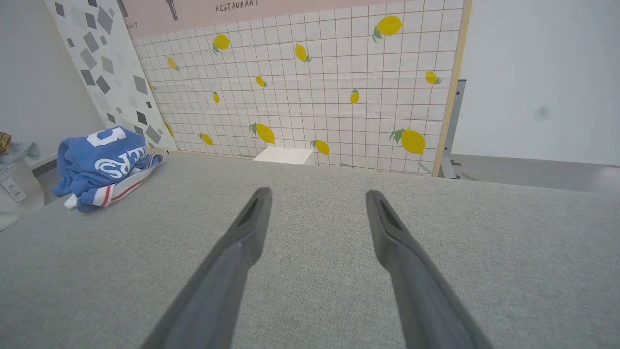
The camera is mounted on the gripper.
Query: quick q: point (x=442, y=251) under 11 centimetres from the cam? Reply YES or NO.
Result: NO
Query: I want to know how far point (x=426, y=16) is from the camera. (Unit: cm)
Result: 62.6 centimetres
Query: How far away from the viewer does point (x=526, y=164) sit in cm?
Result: 87.7 centimetres
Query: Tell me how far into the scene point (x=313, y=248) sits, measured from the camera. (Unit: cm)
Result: 25.3 centimetres
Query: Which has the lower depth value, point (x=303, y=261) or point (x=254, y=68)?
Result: point (x=303, y=261)
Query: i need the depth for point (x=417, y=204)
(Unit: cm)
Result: 30.5 centimetres
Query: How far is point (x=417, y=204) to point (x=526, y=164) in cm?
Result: 88.2 centimetres
